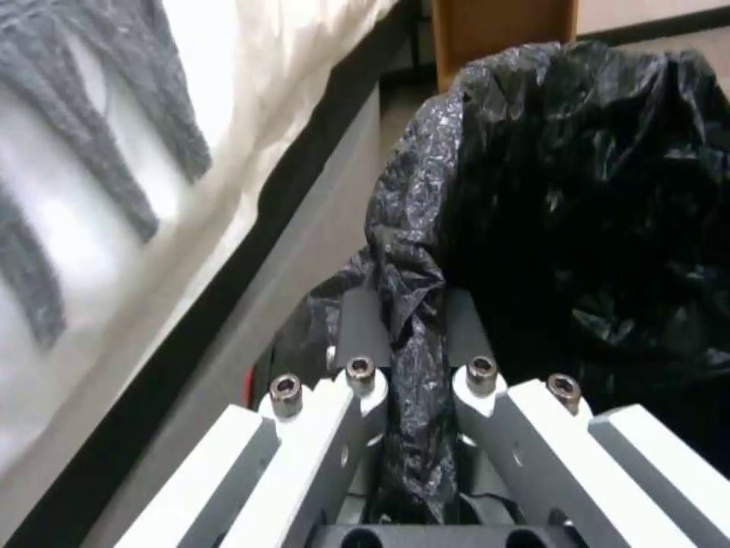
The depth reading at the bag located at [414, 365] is 0.099 m.
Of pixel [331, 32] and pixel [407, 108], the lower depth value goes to pixel [331, 32].
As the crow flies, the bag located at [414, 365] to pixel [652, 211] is 0.153 m.
